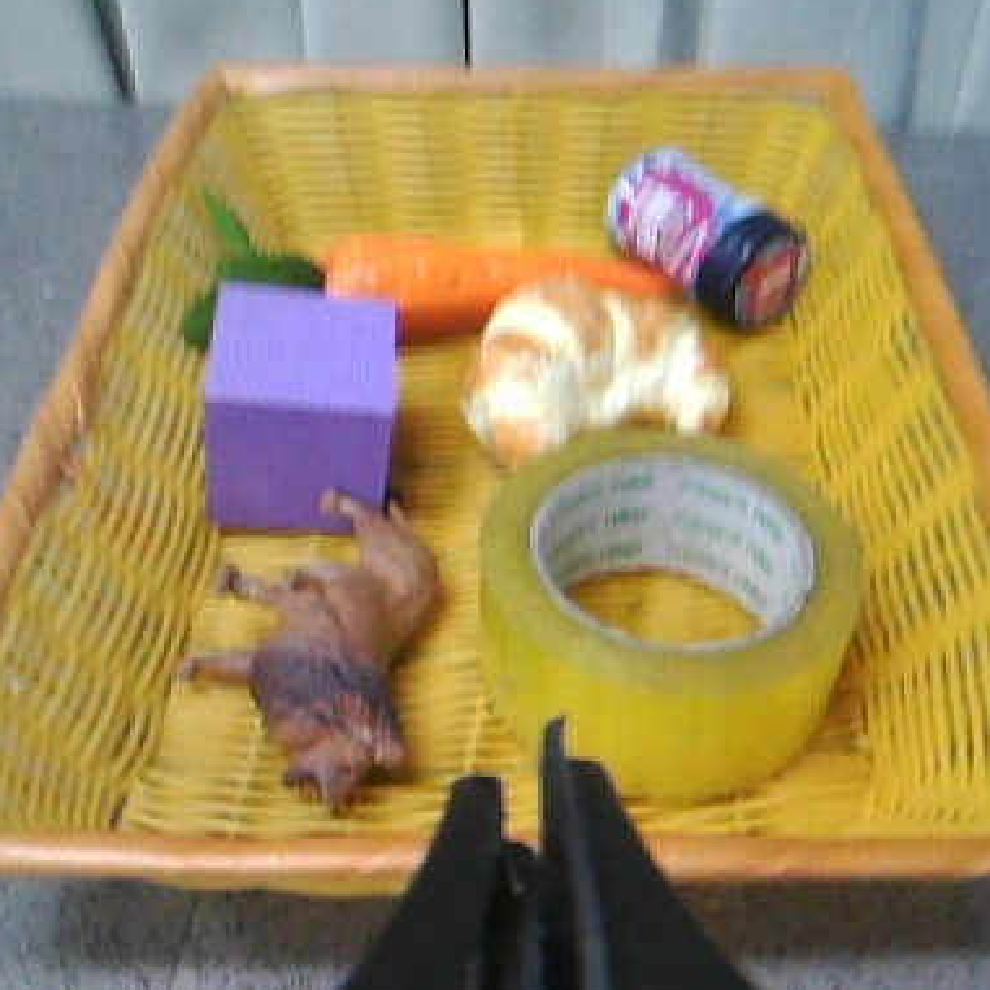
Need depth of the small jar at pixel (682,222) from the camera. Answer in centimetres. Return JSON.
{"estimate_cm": 51}

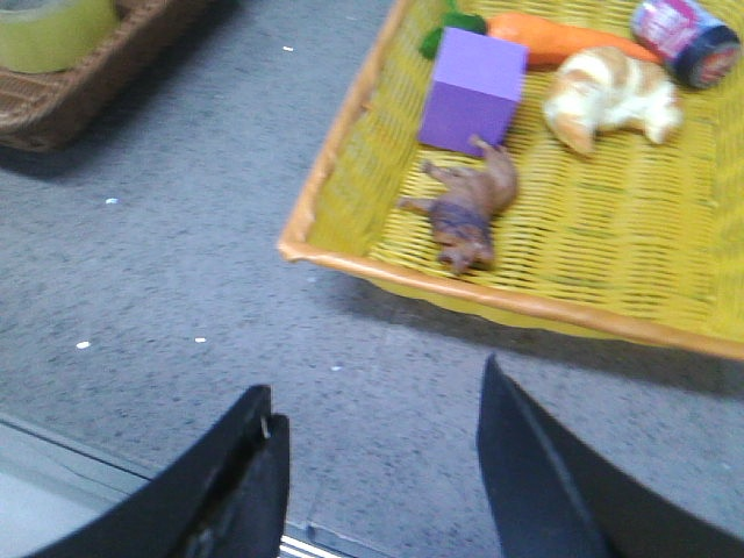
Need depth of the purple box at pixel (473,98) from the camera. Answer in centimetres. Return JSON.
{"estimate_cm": 39}

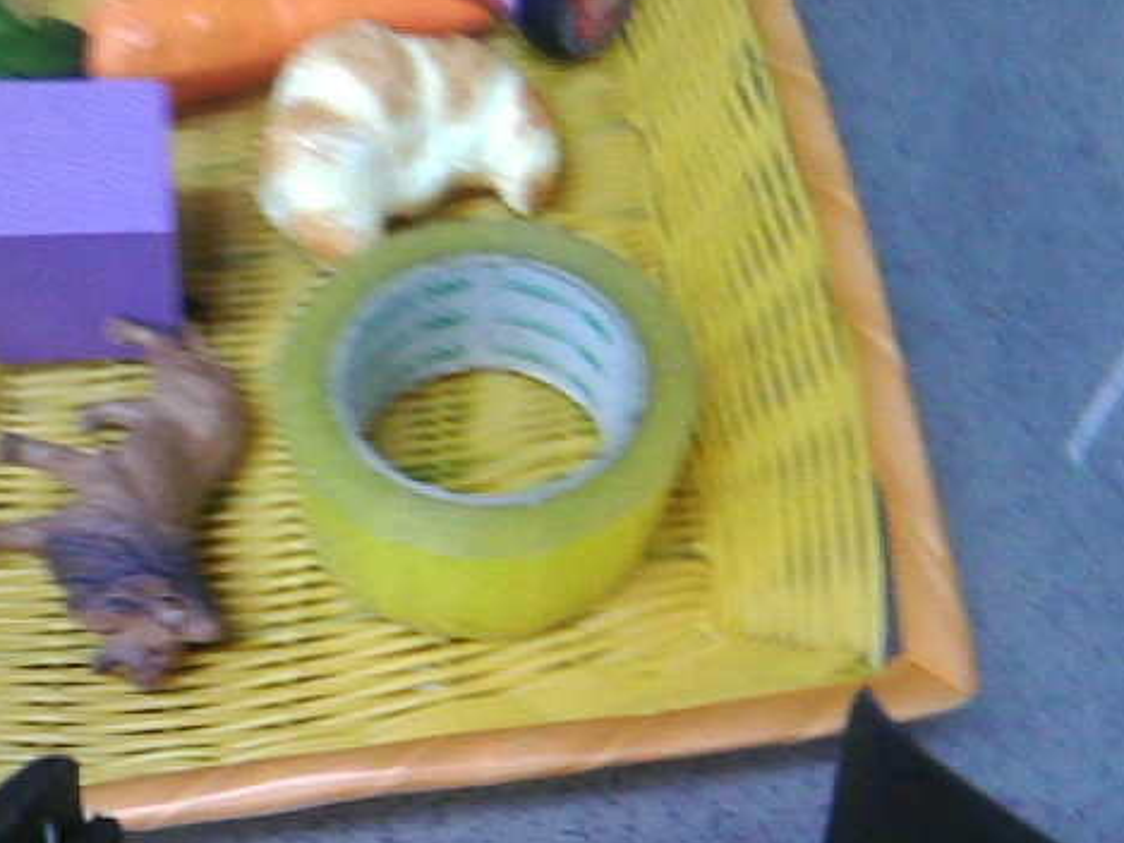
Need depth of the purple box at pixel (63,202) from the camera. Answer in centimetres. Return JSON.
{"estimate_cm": 33}

